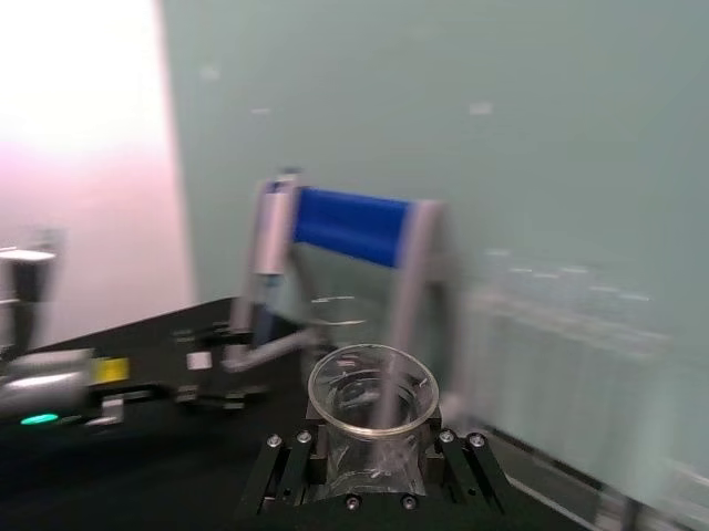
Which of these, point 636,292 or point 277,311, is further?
point 277,311

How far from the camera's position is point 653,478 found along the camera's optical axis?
15.46 inches

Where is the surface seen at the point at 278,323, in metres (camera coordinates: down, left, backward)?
(0.104, 0.132, -0.786)

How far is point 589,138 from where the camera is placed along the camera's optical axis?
375 millimetres

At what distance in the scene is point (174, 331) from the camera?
0.75 meters

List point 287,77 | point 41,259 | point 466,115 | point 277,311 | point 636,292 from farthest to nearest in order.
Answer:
point 277,311, point 287,77, point 466,115, point 636,292, point 41,259

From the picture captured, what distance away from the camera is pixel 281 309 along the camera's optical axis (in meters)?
0.82

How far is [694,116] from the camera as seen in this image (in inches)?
12.60

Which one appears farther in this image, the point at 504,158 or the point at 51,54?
the point at 51,54

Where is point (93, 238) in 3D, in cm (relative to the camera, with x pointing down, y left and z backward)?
(-6.1, 57.7, -96.8)

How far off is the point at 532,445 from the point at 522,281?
0.21m

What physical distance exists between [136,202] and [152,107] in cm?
21.7

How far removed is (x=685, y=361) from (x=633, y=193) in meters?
0.15

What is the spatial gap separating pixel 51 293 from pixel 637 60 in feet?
3.60

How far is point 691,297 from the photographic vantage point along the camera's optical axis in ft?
1.13

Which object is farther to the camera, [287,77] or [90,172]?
[90,172]

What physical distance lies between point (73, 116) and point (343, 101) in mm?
639

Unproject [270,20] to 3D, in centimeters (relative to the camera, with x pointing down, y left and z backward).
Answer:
(-37.6, 12.4, -66.1)

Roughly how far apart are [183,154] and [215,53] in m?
0.28

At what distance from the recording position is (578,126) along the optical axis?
37.9 centimetres

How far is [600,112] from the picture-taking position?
36.4 centimetres

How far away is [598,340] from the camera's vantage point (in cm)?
36.2

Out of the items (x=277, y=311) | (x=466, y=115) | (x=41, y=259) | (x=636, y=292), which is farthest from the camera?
(x=277, y=311)
